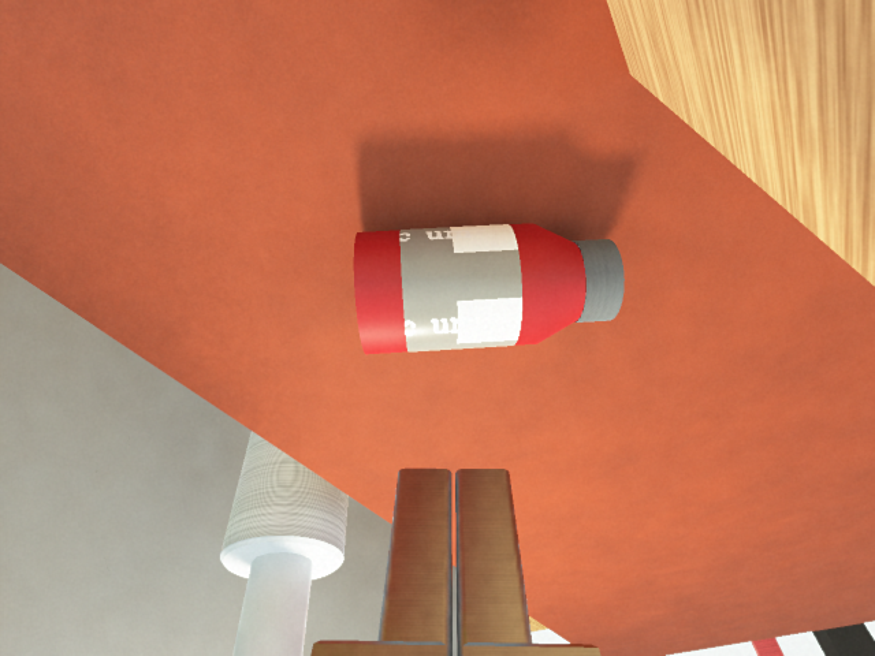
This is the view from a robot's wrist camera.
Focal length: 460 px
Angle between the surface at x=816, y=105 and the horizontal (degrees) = 90
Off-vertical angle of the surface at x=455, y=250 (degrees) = 16
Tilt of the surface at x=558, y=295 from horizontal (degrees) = 38
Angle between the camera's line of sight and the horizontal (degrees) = 45
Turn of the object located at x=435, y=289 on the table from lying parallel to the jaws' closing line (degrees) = 1
